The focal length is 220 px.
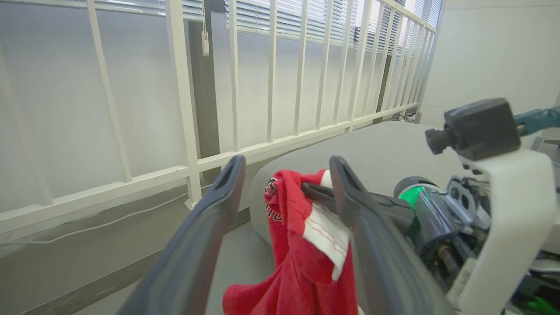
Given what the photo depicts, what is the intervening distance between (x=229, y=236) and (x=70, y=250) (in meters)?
0.476

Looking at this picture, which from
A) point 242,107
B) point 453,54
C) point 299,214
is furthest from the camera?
point 453,54

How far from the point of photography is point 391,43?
1720mm

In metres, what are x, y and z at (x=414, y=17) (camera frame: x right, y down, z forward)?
(1.123, -1.115, 1.731)

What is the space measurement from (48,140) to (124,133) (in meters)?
0.218

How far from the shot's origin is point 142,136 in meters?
0.845

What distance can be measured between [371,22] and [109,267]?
1866mm

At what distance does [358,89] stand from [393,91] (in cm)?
74.3

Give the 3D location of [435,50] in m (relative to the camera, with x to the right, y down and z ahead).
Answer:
(1.633, -1.059, 2.176)

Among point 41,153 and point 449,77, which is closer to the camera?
point 41,153

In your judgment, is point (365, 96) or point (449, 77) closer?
point (365, 96)

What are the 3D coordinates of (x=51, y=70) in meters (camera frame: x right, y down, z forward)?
(-0.692, -0.246, 0.609)

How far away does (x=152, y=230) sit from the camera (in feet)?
2.326

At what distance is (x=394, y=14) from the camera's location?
1.620 metres

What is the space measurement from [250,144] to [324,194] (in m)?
1.090

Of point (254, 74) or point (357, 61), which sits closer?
point (254, 74)

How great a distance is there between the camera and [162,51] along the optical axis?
80.7cm

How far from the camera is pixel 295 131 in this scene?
1.132 metres

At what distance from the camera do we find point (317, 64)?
4.071 feet

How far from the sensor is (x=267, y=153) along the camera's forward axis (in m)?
1.275

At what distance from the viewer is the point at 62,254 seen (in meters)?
0.592

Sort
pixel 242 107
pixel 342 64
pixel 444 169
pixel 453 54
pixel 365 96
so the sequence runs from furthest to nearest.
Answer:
1. pixel 453 54
2. pixel 365 96
3. pixel 342 64
4. pixel 242 107
5. pixel 444 169

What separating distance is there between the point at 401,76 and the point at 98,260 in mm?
2472
